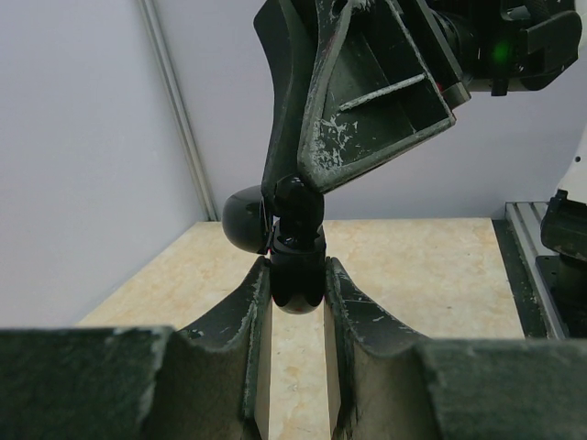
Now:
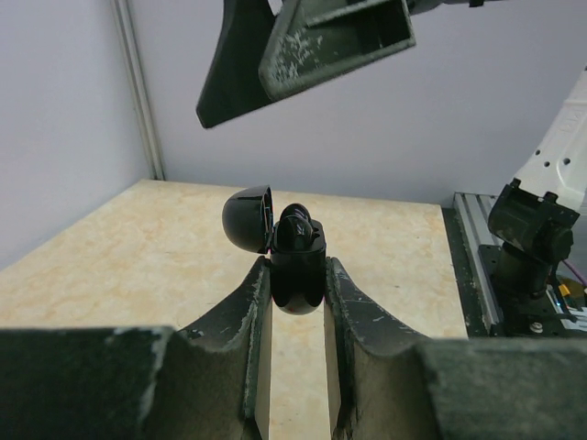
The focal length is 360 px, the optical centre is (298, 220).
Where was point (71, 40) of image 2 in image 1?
[128, 109]
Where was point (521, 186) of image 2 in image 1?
[569, 197]
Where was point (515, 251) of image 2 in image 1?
[578, 263]
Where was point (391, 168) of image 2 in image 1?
[434, 185]
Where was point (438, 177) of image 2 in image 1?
[485, 189]
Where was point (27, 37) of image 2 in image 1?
[95, 114]
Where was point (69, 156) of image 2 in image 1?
[133, 209]
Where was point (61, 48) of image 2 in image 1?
[121, 117]
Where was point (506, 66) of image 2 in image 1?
hidden
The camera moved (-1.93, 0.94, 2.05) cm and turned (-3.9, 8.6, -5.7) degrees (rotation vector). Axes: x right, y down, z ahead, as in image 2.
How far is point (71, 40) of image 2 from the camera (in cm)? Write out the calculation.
Match in image 1: (128, 109)
Lens distortion: small
Without the rotation = (128, 109) rotated by (3.9, -8.6, 5.7) degrees = (66, 49)
Parallax in y = 49 - 40 = 9 px, too small to triangulate
Estimated depth ≈ 65.6 cm
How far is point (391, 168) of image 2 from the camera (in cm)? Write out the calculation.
Match in image 1: (434, 185)
Lens distortion: small
Without the rotation = (434, 185) rotated by (3.9, -8.6, 5.7) degrees = (380, 173)
Parallax in x = 380 - 391 = -11 px
Pixels from centre = 380 - 298 = 82 px
Depth = (focal length * move right - pixels from centre * move ahead) / parallax = (360 * (-1.93) - 82 * 2.05) / (-11) = (-694.8 - 168.1) / (-11) = -862.9 / (-11) = 78.4 cm
